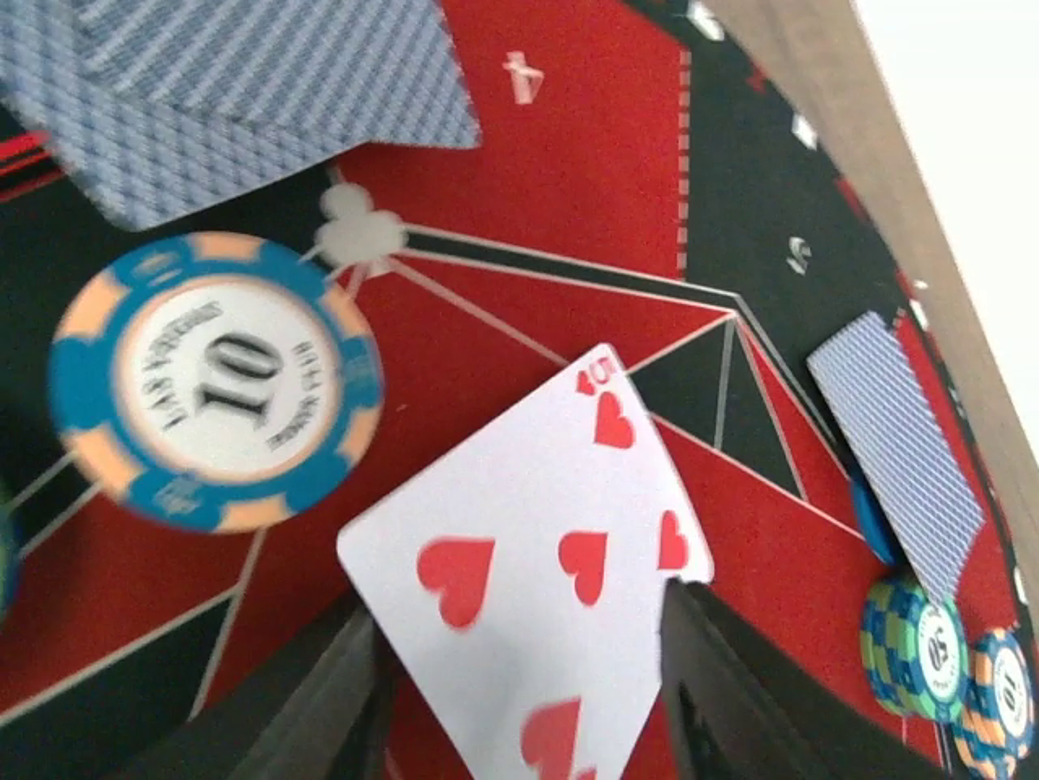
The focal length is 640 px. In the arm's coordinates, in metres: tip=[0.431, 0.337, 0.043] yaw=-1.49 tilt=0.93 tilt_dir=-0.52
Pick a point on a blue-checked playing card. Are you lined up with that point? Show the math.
Blue-checked playing card: pixel (864, 374)
Spot straight below the gripper: (507, 616)
Gap right in the image ~ 0.151 m
Gap up in the image ~ 0.071 m
Image right, in the arm's axes = (cos(yaw), sin(yaw)) = (cos(-1.49), sin(-1.49)) = (0.081, -0.997)
Image up, in the arm's axes = (-sin(yaw), cos(yaw)) = (0.997, 0.081)
Move = gap right * image right + gap up * image up = 0.151 * (0.081, -0.997) + 0.071 * (0.997, 0.081) = (0.083, -0.145) m
Target = tip + move = (0.431, 0.337) + (0.083, -0.145) = (0.514, 0.192) m
Distance to move = sqrt(0.083**2 + (-0.145)**2) = 0.167 m
Lined up (within 0.02 m)? 0.167 >= 0.02, so no
